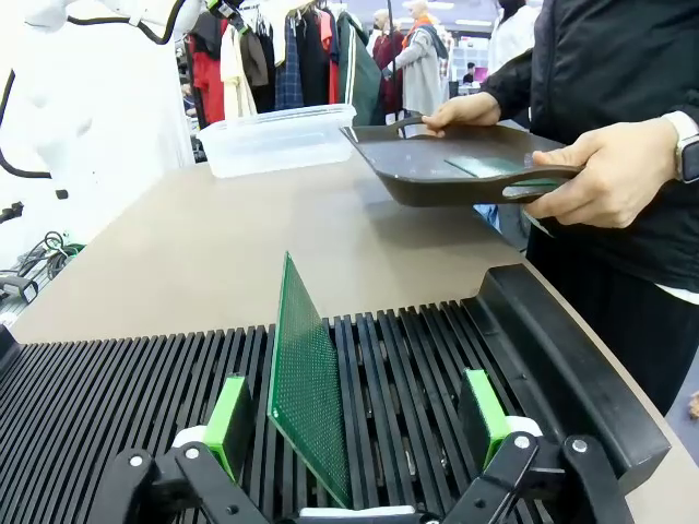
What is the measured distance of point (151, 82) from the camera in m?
1.649

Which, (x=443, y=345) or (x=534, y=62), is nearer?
(x=443, y=345)

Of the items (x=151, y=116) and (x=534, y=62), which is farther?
(x=151, y=116)

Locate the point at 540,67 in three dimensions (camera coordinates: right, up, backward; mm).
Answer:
(255, 274, -436)

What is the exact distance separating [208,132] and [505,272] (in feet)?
2.396

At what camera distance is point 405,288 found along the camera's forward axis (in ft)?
1.131

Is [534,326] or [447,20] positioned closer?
[534,326]

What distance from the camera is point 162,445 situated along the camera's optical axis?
0.185 metres

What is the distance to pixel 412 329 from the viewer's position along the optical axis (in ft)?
0.877

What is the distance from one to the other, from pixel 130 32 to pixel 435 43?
2.288 m

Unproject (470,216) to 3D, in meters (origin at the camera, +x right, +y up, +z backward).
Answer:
(0.152, 0.069, -0.480)

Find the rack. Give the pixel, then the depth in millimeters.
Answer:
(130, 382), 230 millimeters

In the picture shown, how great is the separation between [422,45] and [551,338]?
10.326 feet

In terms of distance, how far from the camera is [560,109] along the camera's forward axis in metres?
0.415

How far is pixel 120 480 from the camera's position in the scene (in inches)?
3.15

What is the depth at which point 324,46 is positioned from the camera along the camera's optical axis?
1664mm

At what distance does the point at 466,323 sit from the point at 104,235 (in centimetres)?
58.6

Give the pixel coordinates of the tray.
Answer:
(436, 175)

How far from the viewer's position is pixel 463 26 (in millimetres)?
6914

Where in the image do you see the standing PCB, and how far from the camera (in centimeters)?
(307, 393), 16.3 centimeters
